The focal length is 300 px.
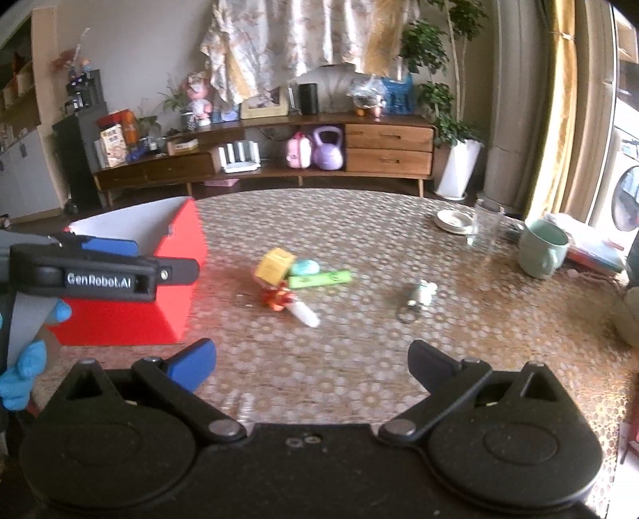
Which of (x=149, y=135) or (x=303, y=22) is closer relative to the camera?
(x=303, y=22)

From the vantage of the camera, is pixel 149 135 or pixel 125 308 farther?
pixel 149 135

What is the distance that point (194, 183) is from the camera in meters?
2.16

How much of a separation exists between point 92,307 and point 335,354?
0.977 feet

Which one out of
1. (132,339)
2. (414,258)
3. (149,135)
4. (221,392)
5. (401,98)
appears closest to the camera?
(221,392)

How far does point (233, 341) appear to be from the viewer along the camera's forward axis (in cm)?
34.3

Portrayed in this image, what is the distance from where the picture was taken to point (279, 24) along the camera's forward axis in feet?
4.45

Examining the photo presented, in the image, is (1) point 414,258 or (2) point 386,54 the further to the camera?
(2) point 386,54

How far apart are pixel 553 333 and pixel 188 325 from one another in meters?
0.50

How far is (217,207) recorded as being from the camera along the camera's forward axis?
2.133 feet

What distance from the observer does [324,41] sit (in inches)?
53.80

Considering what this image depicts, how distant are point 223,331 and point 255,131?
187.0cm

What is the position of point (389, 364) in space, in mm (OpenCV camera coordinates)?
(82, 100, 304)

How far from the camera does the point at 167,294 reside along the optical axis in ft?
1.07

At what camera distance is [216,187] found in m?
2.07

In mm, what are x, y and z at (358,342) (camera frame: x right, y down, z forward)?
(51, 81, 333)

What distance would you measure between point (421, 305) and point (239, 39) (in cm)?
196.6

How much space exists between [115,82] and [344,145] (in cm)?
204.9

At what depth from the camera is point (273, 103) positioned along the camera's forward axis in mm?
1751

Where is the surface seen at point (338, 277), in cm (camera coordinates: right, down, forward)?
(3.4, 0.7, 40.6)

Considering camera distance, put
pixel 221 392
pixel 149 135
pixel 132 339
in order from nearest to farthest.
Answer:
pixel 221 392 < pixel 132 339 < pixel 149 135

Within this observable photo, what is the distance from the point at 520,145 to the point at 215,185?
2.07 meters

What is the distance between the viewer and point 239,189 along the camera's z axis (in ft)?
6.62
